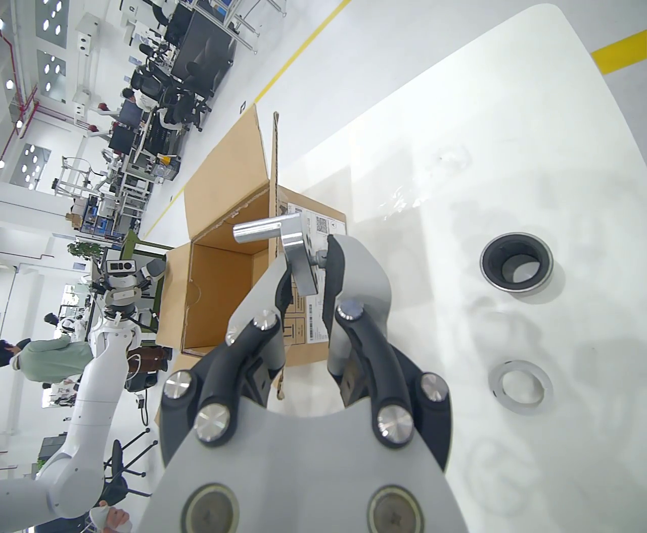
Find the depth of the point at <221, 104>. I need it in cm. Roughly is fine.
roughly 313 centimetres
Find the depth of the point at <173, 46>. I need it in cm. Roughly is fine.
roughly 312 centimetres
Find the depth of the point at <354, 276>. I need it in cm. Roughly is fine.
roughly 10 centimetres
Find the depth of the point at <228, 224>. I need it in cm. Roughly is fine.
roughly 43 centimetres
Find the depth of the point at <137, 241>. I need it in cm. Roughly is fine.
roughly 172 centimetres
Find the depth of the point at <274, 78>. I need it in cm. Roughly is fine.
roughly 214 centimetres
